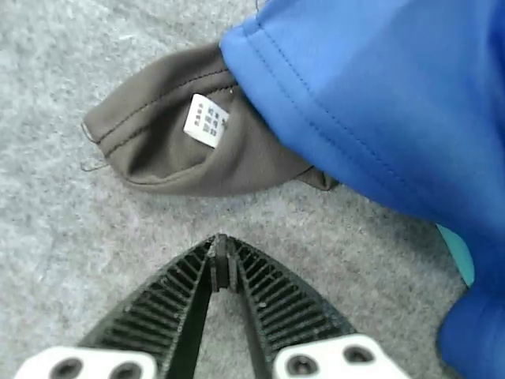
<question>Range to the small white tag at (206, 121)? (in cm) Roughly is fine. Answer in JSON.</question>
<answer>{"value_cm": 12}</answer>
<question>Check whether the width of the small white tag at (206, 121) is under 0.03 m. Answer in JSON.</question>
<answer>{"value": true}</answer>
